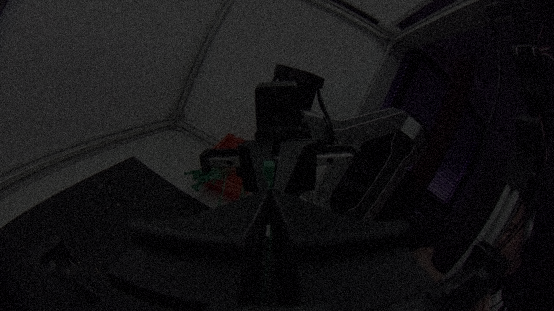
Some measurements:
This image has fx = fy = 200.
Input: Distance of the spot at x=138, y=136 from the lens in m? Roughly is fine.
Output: about 0.59 meters
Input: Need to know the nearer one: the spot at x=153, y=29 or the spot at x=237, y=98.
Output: the spot at x=153, y=29
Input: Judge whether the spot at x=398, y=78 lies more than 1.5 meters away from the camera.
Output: yes
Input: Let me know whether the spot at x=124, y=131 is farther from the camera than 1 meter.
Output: no
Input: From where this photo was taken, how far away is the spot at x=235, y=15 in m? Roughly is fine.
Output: about 0.71 meters
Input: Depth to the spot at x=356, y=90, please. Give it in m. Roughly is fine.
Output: about 0.72 meters
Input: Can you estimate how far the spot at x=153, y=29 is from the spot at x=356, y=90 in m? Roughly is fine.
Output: about 0.77 meters
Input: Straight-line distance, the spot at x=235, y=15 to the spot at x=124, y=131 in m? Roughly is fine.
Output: about 0.64 meters
